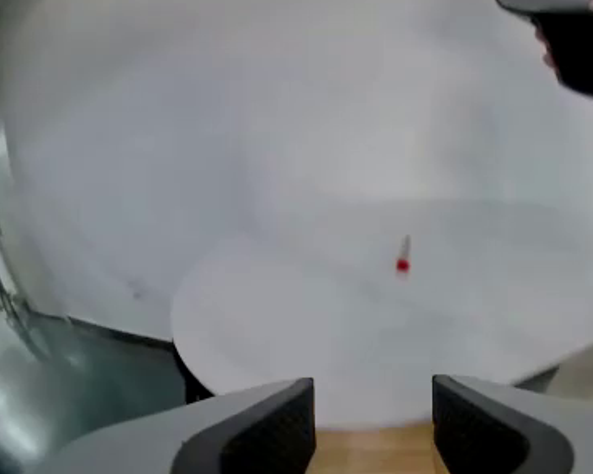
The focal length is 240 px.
The range from the camera to pixel (420,113) is 556 millimetres.
Of the pair pixel (397,119) and pixel (187,254), the one farther out is pixel (187,254).
Between pixel (211,110) and pixel (359,122), the object deeper in the scene is pixel (211,110).
Pixel (412,195) sits 643 millimetres from the camera.
Pixel (368,79) sits 570 millimetres from the camera.
The direct distance between pixel (359,122) and pixel (368,79) works out to 119 millimetres.
